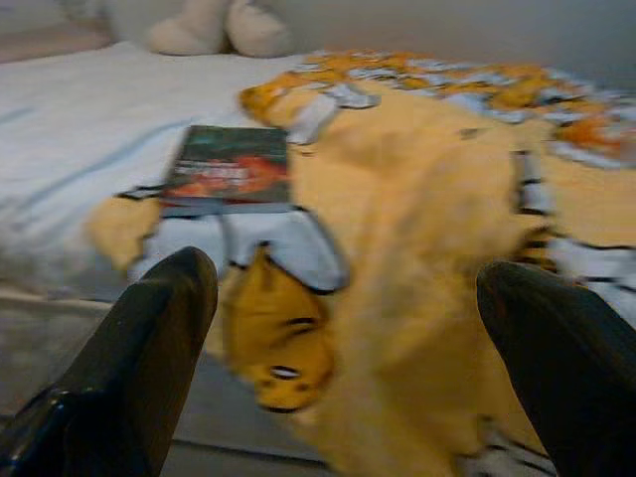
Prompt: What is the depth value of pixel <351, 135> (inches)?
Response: 19.1

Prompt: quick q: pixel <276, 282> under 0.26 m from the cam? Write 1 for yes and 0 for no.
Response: 0

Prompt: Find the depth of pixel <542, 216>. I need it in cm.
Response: 31.6

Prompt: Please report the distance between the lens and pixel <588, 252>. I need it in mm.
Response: 376

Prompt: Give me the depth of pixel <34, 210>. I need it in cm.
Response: 44.7

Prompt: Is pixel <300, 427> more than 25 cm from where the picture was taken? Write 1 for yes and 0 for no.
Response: 1

